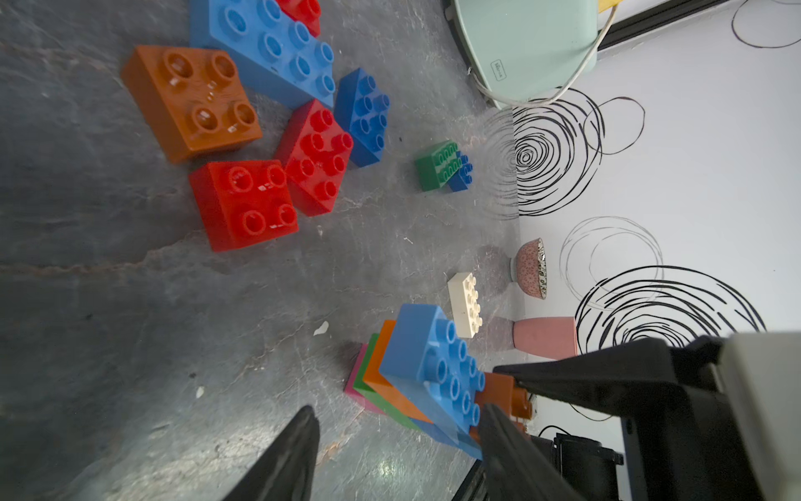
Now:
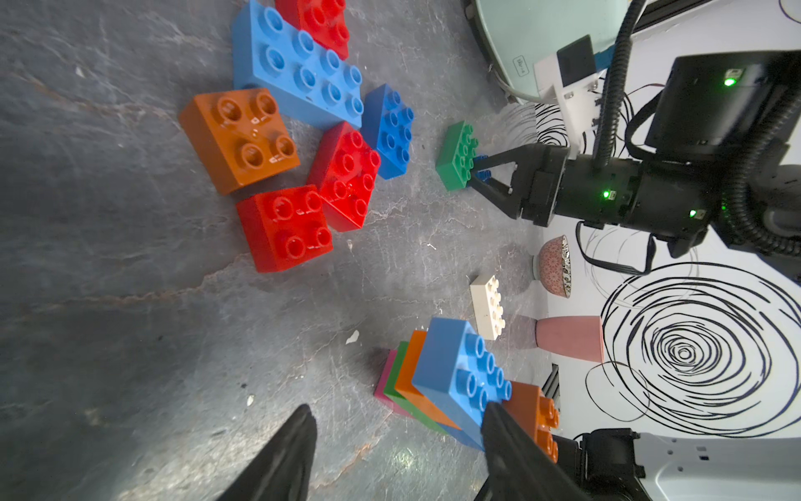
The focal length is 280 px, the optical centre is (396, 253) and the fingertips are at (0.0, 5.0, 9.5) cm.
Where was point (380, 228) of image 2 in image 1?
[354, 216]
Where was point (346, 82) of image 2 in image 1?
[316, 58]
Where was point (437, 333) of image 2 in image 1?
[407, 319]
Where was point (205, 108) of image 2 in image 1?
[150, 61]
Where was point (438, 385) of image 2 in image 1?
[405, 372]
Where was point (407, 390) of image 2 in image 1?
[376, 381]
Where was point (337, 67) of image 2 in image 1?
[306, 40]
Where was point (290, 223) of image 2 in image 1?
[249, 197]
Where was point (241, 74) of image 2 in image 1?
[197, 35]
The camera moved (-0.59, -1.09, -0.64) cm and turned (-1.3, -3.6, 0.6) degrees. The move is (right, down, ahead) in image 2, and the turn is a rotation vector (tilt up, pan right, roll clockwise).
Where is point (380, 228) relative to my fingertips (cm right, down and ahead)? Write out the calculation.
Same point in image 1: (354, 216)
Lens distortion: small, but non-square pixels can throw off triangulation
Depth by eye ~ 20.2 cm
Right of the camera = (x - centre x) * depth / focal length = (380 - 396) * 20.2 / 280 = -1.2 cm
Down from the camera = (y - centre y) * depth / focal length = (228 - 253) * 20.2 / 280 = -1.8 cm
Offset = (right, down, depth) - fingertips = (-1.2, -1.8, 20.2) - (0.0, 5.0, 9.5) = (-1.2, -6.8, 10.7) cm
Would the fingertips close on that exact spot? no
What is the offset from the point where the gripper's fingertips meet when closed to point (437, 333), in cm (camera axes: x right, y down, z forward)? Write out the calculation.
Same point in image 1: (407, 319)
Lens distortion: small
With the camera's turn undone = (407, 319) rotated by (1.3, 3.6, -0.6) degrees = (425, 312)
Disparity in y = 312 - 333 = -21 px
Pixels from centre = 312 - 253 = 59 px
Depth = (focal length * move down - pixels from centre * move ahead) / disparity = (280 * (-1.09) - 59 * (-0.64)) / (-21) = (-305.2 - (-37.76)) / (-21) = -267.44 / (-21) = 12.7 cm
Right of the camera ~ 1.9 cm
Down from the camera ~ 3.4 cm
Offset = (right, down, depth) - fingertips = (1.9, 3.4, 12.7) - (0.0, 5.0, 9.5) = (1.9, -1.6, 3.2) cm
Would the fingertips close on that exact spot? no
